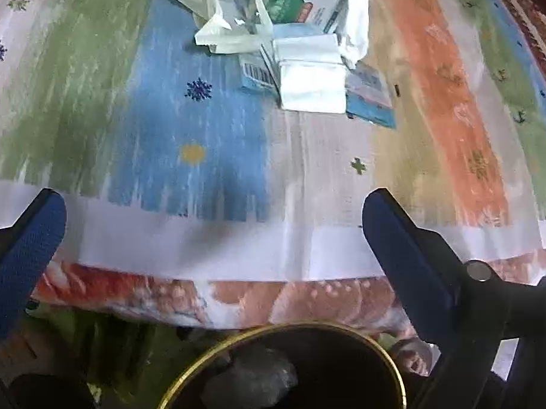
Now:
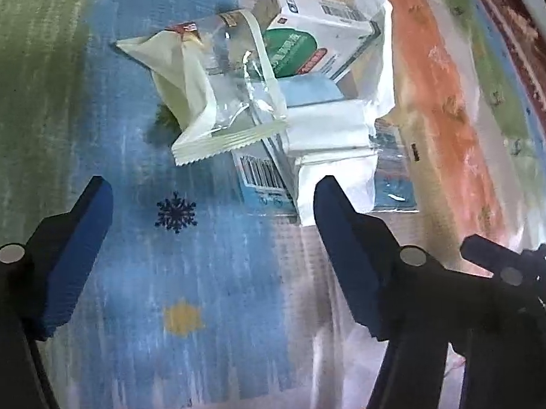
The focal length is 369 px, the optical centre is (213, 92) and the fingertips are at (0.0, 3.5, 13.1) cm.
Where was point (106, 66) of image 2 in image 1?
[164, 8]
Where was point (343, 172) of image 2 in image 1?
[315, 75]
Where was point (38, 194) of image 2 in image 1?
[114, 68]
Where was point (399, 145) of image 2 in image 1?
[383, 84]
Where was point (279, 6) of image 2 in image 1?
out of view
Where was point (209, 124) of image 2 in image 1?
[217, 26]
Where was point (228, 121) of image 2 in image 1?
[231, 28]
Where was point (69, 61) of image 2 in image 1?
[141, 5]
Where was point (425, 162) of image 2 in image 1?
[407, 100]
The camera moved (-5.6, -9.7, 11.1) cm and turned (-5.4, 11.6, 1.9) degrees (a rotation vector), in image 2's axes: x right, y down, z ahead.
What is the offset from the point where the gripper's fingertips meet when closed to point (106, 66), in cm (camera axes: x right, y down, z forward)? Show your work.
Same point in image 1: (164, 8)
Lens distortion: small
With the camera's turn undone = (164, 8) rotated by (5.4, -11.6, -1.9) degrees = (79, -32)
Disparity in y = -32 − 66 = -98 px
Pixels from centre = -32 − 92 = -124 px
Depth = (focal length × move down − pixels from centre × move ahead) / disparity = (369 × (-9.7) − (-124) × 11.1) / (-98) = (-3579.3 − (-1376.4)) / (-98) = -2202.9 / (-98) = 22.5 cm
Right of the camera ≈ -6.7 cm
Down from the camera ≈ -1.7 cm
Offset = (right, down, depth) − fingertips = (-6.7, -1.7, 22.5) − (0.0, 3.5, 13.1) = (-6.7, -5.2, 9.4) cm
Between the fingers? no
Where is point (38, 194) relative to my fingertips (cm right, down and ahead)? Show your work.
Same point in image 1: (114, 68)
Lens distortion: too large to triangulate
Estimated depth ≈ 16.9 cm
Right of the camera ≈ -9.0 cm
Down from the camera ≈ 5.2 cm
Offset = (right, down, depth) − fingertips = (-9.0, 5.2, 16.9) − (0.0, 3.5, 13.1) = (-9.0, 1.7, 3.8) cm
Between the fingers? no
